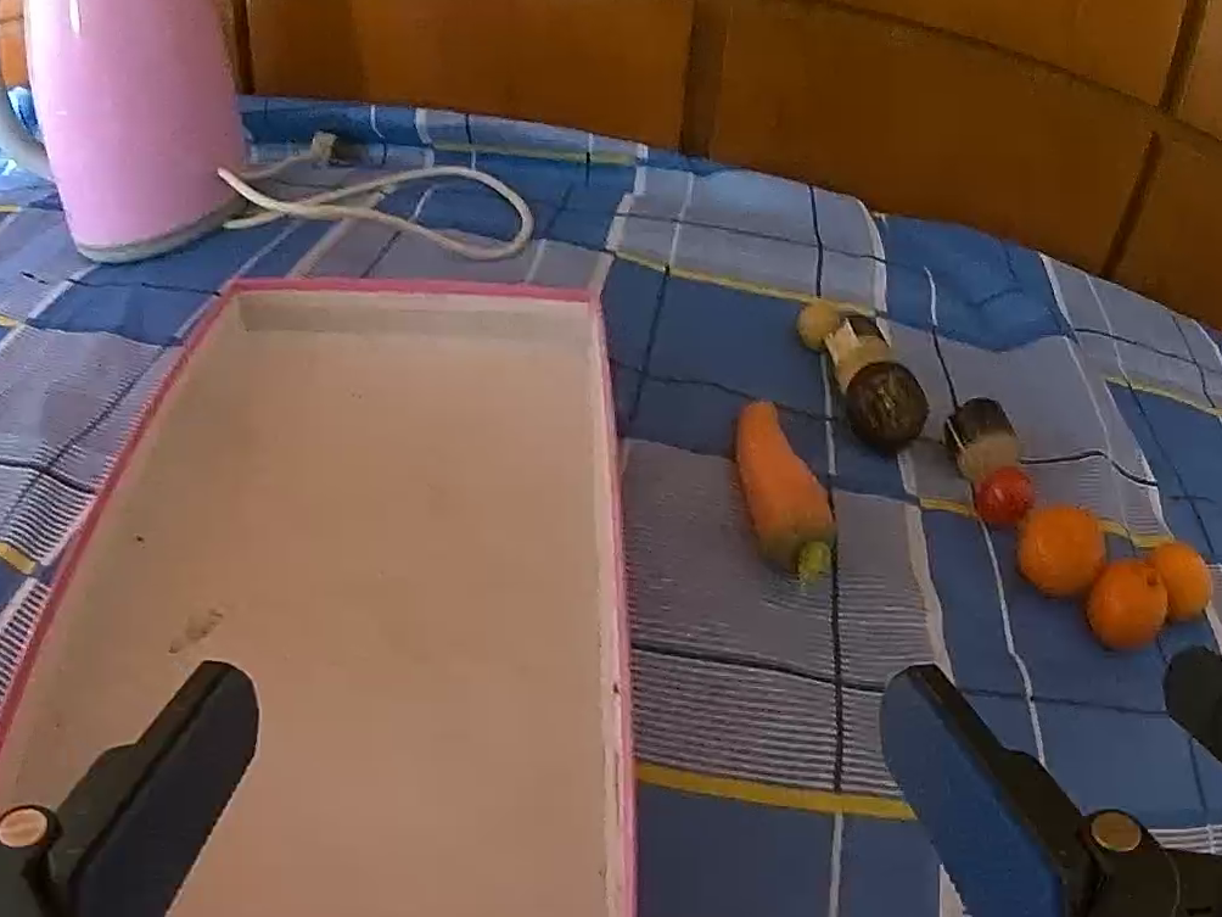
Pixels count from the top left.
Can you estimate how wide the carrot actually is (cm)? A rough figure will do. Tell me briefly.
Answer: The carrot has a width of 3 cm.
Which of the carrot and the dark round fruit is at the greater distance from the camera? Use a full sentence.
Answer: Of the carrot and the dark round fruit, the one with the larger depth is the dark round fruit.
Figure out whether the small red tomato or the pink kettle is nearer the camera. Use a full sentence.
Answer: In this photo, of the pink kettle and the small red tomato, the one closer to the camera is the small red tomato.
